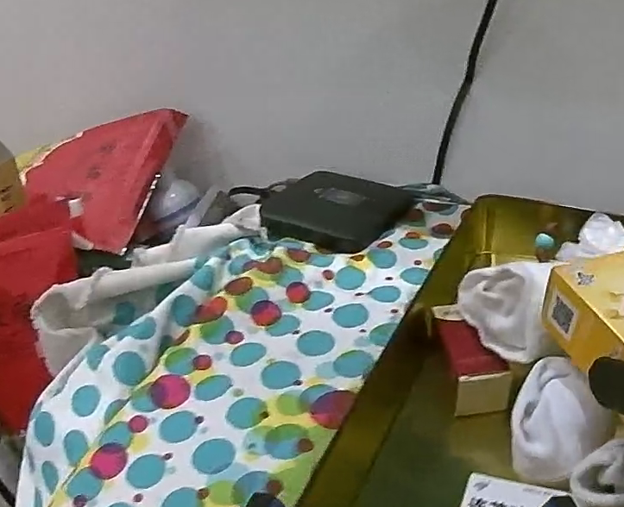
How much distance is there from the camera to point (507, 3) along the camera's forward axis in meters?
0.378

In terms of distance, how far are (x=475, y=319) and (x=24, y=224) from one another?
329mm

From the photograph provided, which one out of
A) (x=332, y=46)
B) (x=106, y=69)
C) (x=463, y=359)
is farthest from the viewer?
(x=106, y=69)

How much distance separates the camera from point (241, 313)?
36.2 cm

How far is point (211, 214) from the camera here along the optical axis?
20.57 inches

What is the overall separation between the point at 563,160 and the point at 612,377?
1.015 ft

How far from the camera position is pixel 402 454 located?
0.236m

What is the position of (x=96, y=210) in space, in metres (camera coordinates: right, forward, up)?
(-0.215, 0.499, 0.049)

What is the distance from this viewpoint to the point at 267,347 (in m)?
0.334

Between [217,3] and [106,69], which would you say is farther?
[106,69]

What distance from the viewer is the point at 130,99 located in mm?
603

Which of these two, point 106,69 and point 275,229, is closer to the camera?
point 275,229

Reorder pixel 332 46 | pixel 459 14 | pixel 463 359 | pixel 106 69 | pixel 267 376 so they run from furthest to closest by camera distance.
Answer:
pixel 106 69
pixel 332 46
pixel 459 14
pixel 267 376
pixel 463 359

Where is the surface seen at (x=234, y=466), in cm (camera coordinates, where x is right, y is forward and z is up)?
(-4.2, 25.3, -10.6)

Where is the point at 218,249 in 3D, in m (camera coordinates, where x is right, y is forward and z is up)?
(-0.077, 0.438, 0.005)

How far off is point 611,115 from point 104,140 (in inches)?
19.72

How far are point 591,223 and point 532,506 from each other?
165 millimetres

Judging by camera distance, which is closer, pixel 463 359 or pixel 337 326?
pixel 463 359

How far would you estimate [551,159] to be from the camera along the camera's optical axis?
0.419 meters

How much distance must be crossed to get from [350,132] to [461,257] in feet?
0.711

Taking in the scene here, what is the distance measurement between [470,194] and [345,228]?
0.131 meters

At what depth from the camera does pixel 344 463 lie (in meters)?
0.205

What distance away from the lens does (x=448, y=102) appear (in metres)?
0.443
